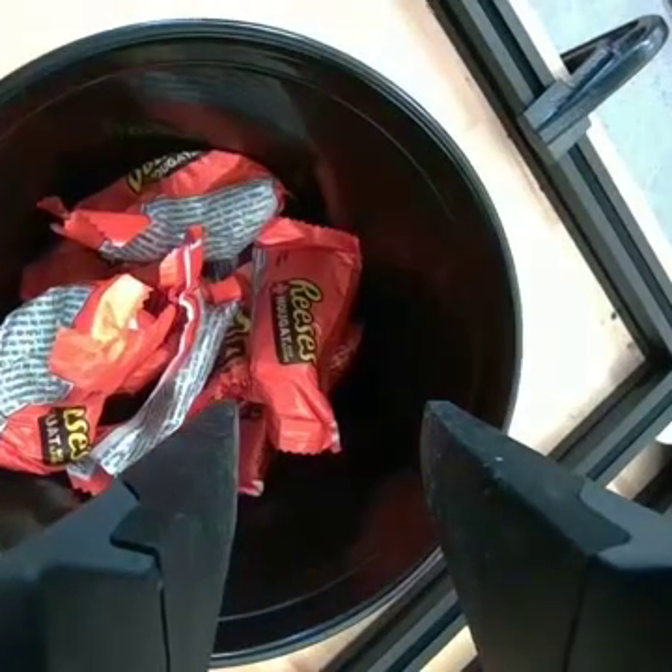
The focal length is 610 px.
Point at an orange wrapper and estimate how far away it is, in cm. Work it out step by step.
Position in the image: (305, 254)
Edges: (296, 452), (309, 225)
Size in the image = √((309 − 296)² + (452 − 225)²) = 227 px
Actual size ≈ 7.7 cm
Distance from the camera = focal length × actual size ÷ size in the image = 610 × 7.7 ÷ 227 = 20.7 cm
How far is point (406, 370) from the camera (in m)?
0.194
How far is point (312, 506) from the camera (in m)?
0.196
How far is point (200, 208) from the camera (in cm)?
19.6
